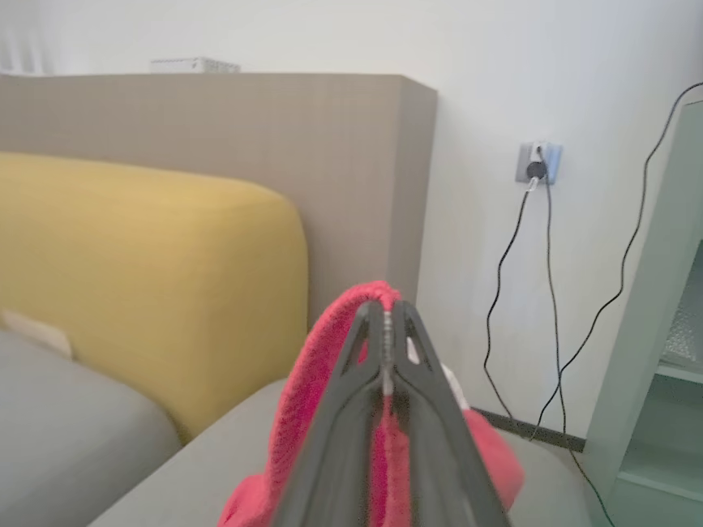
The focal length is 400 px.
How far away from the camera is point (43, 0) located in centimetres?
149.0

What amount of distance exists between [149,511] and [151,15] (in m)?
1.463

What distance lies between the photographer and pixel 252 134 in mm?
940

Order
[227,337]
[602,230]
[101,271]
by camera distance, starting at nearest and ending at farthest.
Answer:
[227,337]
[101,271]
[602,230]

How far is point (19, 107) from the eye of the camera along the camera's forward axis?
136.3 cm

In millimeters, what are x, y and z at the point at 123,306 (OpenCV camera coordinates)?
(-431, 83, 778)

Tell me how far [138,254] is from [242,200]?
0.675 feet

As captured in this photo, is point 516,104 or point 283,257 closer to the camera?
point 283,257

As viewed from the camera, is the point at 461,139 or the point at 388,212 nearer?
the point at 388,212

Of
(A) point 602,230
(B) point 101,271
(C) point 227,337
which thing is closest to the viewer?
(C) point 227,337

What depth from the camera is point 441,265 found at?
109.8 cm

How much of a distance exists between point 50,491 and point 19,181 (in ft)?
2.389

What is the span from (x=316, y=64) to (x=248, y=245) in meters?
0.676

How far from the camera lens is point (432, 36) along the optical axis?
3.187ft

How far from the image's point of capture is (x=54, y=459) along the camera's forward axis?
21.37 inches

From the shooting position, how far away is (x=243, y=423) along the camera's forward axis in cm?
59.8

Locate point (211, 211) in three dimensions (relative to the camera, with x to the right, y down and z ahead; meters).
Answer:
(-0.234, -0.088, 0.689)

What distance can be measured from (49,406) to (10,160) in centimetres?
76.7

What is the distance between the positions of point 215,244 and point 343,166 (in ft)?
1.065

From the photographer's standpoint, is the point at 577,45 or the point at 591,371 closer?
the point at 577,45

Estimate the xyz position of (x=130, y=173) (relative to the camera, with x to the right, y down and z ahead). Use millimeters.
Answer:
(-466, -192, 878)

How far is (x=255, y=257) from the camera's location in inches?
27.99

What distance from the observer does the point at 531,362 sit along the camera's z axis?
104.7cm
